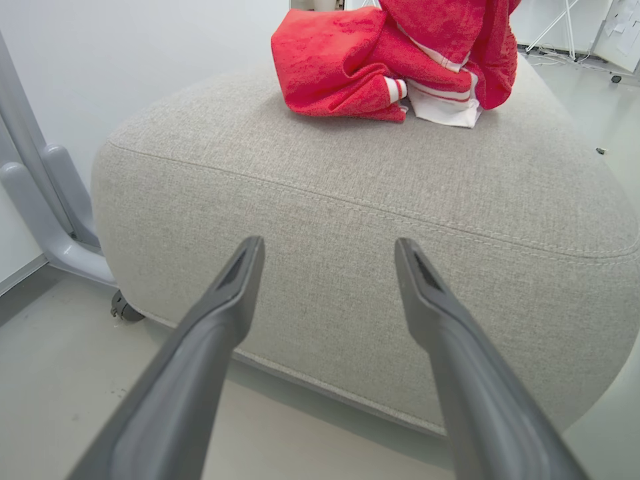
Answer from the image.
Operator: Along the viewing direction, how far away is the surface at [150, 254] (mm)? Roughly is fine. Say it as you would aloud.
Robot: three hundred thirty millimetres
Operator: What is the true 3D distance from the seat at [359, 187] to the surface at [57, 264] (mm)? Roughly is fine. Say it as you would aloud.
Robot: five hundred fifty-two millimetres
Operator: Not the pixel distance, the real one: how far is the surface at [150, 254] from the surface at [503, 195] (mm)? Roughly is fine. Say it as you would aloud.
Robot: three hundred twenty-five millimetres
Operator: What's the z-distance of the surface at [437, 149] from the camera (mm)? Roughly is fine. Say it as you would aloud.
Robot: two hundred seventy-five millimetres
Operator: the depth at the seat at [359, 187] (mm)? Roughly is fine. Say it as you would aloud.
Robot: two hundred fifty-seven millimetres
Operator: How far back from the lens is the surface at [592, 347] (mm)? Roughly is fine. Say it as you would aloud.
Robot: two hundred thirty-four millimetres
